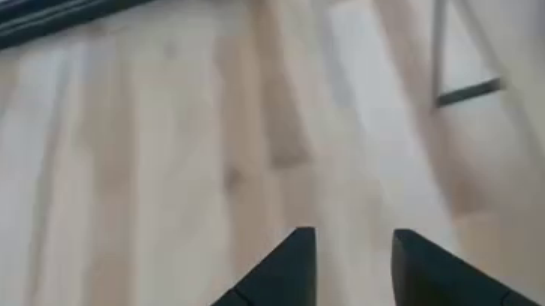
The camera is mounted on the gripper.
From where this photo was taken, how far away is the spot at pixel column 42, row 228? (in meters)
0.472 meters

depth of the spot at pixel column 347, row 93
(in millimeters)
449 millimeters

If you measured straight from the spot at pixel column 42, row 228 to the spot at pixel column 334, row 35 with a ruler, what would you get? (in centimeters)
33.8 centimeters

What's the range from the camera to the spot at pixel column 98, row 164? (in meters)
0.494 meters

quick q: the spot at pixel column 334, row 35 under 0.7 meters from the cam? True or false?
True

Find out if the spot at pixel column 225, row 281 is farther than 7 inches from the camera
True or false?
True

